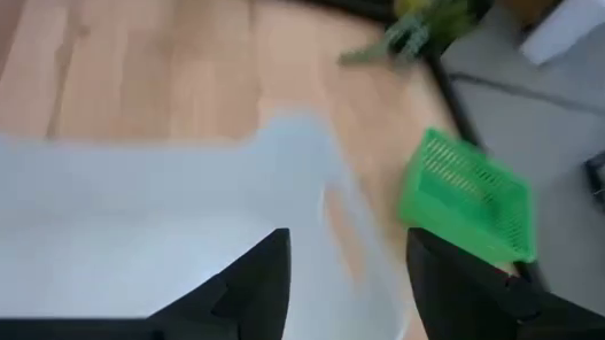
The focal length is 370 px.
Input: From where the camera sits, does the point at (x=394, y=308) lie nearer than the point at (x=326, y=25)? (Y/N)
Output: Y
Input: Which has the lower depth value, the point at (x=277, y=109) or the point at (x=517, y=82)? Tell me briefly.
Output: The point at (x=277, y=109) is closer.
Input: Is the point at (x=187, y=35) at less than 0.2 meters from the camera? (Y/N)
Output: N
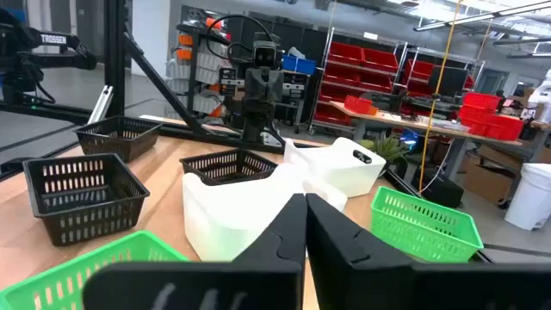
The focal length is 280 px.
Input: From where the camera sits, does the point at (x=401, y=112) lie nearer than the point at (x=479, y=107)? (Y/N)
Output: N
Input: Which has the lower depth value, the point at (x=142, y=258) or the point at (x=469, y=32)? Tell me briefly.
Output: The point at (x=142, y=258) is closer.
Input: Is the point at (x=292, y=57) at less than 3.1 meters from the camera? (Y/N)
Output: N
